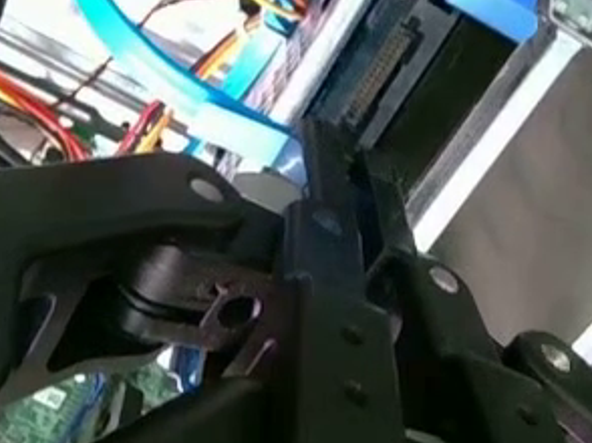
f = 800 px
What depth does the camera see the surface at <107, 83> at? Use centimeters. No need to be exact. 31
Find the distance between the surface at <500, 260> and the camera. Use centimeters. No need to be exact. 27
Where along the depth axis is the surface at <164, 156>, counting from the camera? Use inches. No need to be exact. 5
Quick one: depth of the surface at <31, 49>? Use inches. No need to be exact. 12
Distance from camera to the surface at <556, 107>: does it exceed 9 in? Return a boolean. true
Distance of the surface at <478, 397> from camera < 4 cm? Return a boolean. false
